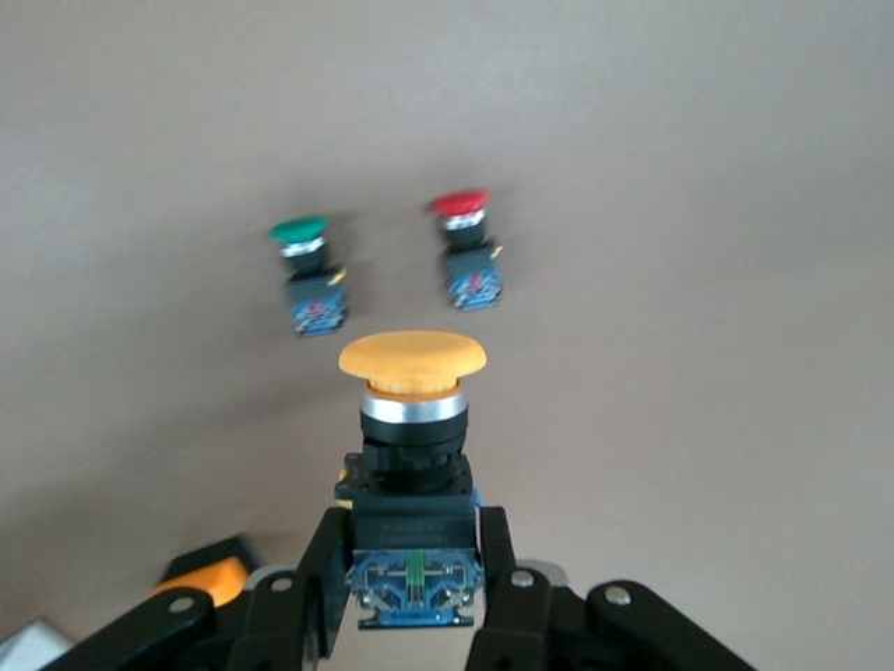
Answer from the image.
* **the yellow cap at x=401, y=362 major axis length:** 40 millimeters
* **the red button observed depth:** 365 millimeters
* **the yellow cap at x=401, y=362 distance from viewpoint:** 142 millimeters
